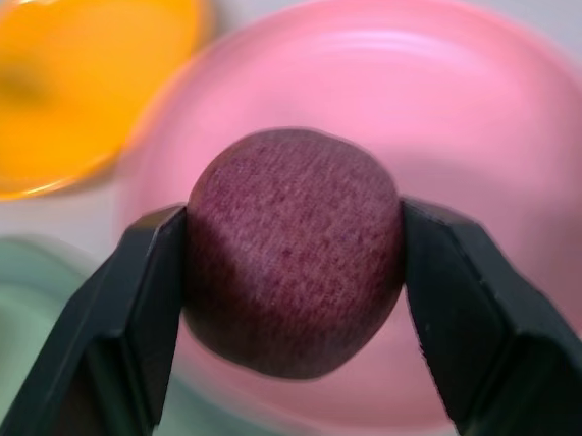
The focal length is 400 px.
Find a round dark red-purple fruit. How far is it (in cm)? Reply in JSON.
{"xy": [293, 252], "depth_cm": 8.2}
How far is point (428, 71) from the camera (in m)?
0.195
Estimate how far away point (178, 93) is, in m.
0.207
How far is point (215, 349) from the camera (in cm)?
8.9
